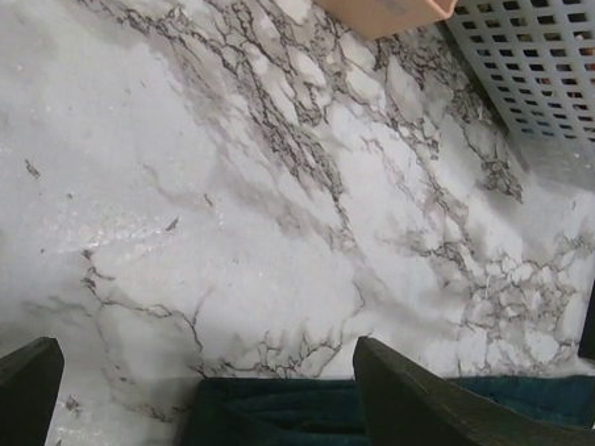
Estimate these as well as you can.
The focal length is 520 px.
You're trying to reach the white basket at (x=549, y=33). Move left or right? right
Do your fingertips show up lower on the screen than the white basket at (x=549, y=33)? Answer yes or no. yes
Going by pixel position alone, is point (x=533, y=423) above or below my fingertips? below
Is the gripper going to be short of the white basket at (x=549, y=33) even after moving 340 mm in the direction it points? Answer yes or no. no
